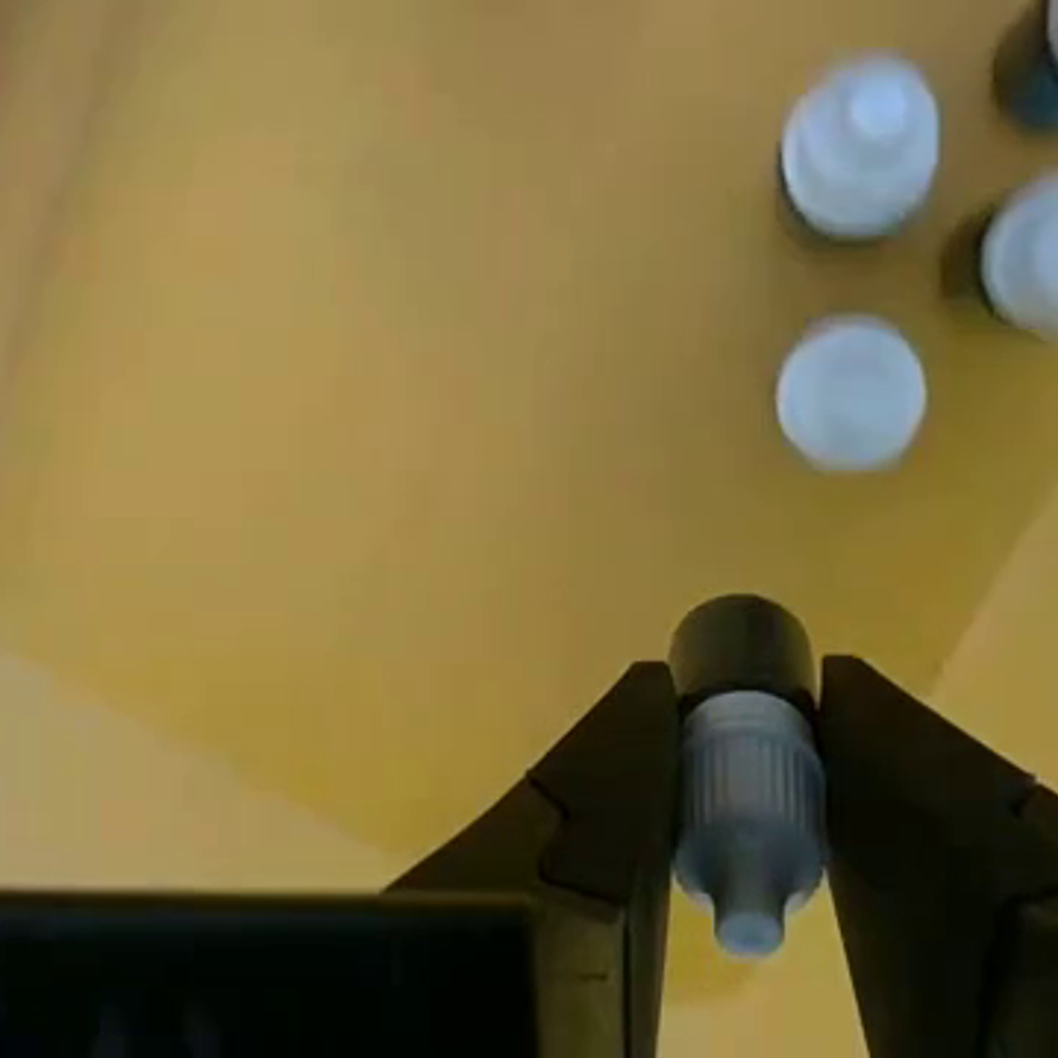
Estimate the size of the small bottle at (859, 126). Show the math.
True size ≈ 1.9 cm
Endpoints: (859, 60), (859, 239)
Apparent size = 239 - 60 = 179 px
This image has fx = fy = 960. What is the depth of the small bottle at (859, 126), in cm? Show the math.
Distance from the camera = focal length * true size / apparent size = 960 * 1.9 / 179 = 10.2 cm
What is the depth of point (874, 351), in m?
0.108
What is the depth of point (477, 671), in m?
0.163
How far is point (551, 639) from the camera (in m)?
0.160
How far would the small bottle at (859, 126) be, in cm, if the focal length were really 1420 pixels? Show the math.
Distance from the camera = focal length * true size / apparent size = 1420 * 1.9 / 179 = 15.1 cm
